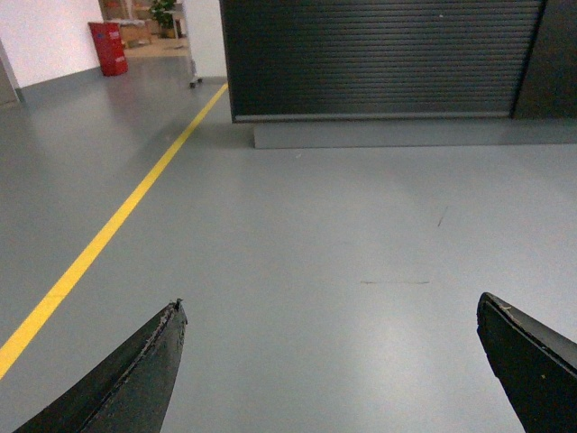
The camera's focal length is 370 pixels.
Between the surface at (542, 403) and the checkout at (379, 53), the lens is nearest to the surface at (542, 403).
